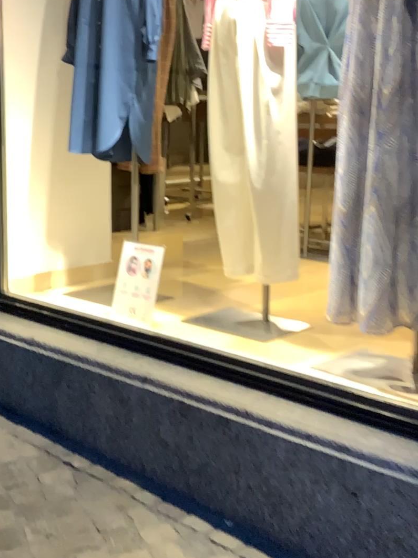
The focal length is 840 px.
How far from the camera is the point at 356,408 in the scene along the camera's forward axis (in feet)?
7.65

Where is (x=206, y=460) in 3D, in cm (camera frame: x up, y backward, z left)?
(-53, -253, 1)

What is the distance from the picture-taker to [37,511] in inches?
97.6

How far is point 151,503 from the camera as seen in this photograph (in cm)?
257

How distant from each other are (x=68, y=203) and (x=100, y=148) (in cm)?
48

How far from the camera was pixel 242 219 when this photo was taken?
3.06 metres

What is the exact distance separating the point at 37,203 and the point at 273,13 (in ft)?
4.66

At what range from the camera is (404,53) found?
235 cm

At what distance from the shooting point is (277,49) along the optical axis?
9.14ft

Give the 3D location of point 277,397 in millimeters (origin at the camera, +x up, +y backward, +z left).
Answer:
(-335, -2463, -196)

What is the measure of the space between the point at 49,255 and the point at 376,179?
70.5 inches

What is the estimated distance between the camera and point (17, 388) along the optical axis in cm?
312

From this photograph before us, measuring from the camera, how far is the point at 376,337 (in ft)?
9.47

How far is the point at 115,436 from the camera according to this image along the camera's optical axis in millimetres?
2795

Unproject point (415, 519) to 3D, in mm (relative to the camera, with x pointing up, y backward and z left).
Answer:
(-558, -2055, -483)

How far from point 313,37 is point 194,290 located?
1.63 m
